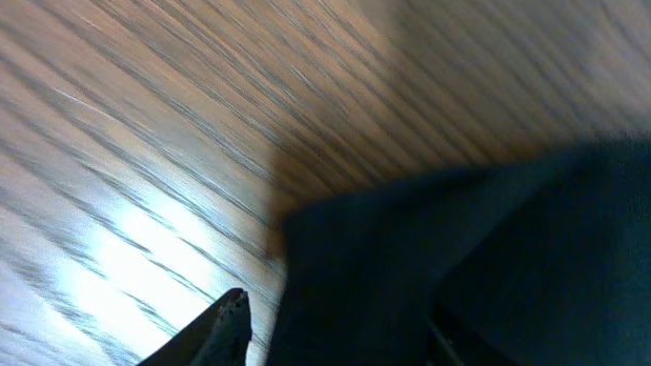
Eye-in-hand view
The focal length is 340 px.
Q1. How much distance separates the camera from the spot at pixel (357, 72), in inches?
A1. 4.2

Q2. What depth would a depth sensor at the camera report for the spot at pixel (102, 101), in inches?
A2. 3.9

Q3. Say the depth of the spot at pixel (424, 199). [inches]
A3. 4.5

